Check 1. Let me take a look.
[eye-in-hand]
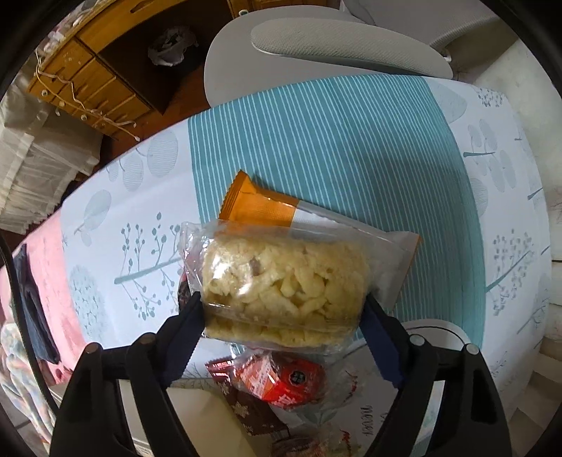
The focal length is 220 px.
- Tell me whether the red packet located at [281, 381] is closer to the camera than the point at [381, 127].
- yep
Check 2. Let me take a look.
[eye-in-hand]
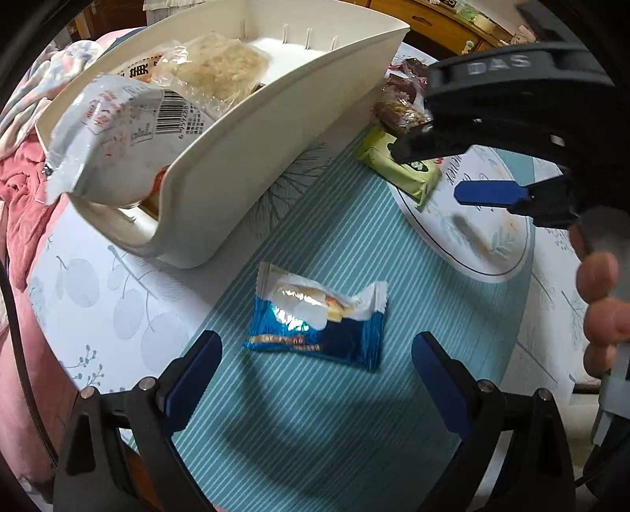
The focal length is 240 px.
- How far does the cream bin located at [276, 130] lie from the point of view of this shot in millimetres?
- 109mm
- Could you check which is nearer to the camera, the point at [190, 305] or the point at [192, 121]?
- the point at [192, 121]
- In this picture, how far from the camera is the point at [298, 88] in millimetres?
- 95mm
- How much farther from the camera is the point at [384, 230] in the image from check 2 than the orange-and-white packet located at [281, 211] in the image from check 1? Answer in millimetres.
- 42mm
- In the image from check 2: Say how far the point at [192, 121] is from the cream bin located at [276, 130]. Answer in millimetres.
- 45mm
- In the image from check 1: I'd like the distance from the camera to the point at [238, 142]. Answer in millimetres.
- 149mm
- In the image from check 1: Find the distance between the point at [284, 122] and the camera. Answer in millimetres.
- 146mm
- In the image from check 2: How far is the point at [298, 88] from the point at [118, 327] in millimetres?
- 186mm
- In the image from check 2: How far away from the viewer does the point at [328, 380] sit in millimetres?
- 138mm
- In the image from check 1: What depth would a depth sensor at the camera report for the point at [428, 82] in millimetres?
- 136mm
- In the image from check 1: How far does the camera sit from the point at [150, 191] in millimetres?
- 154mm
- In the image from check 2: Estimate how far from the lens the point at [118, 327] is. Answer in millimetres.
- 126mm
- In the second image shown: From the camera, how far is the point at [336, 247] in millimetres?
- 160mm
